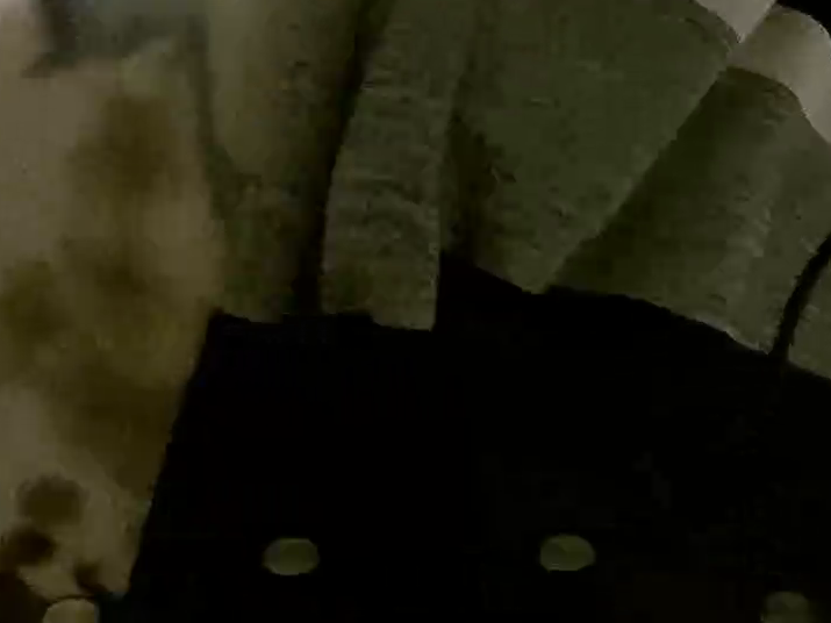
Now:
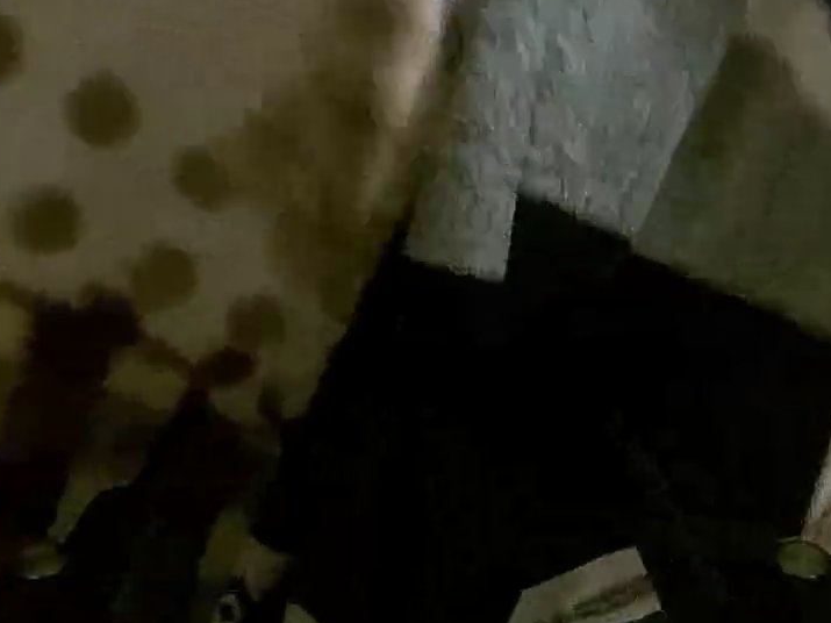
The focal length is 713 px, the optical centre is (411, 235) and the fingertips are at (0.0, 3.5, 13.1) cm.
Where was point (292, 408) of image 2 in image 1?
[113, 582]
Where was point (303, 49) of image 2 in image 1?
[41, 216]
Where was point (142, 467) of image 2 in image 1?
out of view
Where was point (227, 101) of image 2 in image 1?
out of view
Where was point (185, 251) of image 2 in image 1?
out of view
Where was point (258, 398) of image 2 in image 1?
[73, 573]
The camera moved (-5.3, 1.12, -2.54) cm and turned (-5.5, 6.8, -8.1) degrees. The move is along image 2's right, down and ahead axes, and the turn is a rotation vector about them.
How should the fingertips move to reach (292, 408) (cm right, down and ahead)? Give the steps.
In image 1: (113, 582)
Lens distortion: too large to triangulate
Depth by eye: about 13.4 cm
Right of the camera: about -2.3 cm
Down from the camera: about 3.4 cm
From the fingertips = (right, down, depth) - fingertips = (-2.3, 3.4, 13.4) - (0.0, 3.5, 13.1) = (-2.3, -0.1, 0.3) cm
Would the fingertips close on that exact spot? maybe
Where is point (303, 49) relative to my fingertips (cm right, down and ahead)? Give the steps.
In image 1: (41, 216)
Lens distortion: too large to triangulate
Depth by eye: about 12.2 cm
Right of the camera = (x - centre x) * depth / focal length = (303 - 411) * 12.2 / 713 = -1.8 cm
Down from the camera = (y - centre y) * depth / focal length = (49 - 235) * 12.2 / 713 = -3.2 cm
From the fingertips = (right, down, depth) - fingertips = (-1.8, -3.2, 12.2) - (0.0, 3.5, 13.1) = (-1.8, -6.7, -0.9) cm
Would the fingertips close on that exact spot? no
